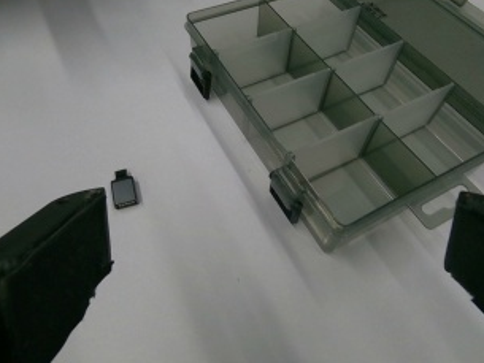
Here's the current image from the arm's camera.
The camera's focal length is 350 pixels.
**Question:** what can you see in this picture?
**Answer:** a see-through compartment box, a small dark piece with a narrow tab, and black gripper fingers over a white surface.

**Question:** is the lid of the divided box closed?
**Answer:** no, it's open

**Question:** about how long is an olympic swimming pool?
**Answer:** 50 metres

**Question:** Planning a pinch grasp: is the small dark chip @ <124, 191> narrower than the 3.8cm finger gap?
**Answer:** Yes.

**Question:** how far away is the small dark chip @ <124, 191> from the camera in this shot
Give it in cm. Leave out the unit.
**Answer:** 21.6

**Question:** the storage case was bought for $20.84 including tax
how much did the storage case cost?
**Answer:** $20.84

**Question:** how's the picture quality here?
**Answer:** it's a bit soft and grainy, with dull, greyish lighting.

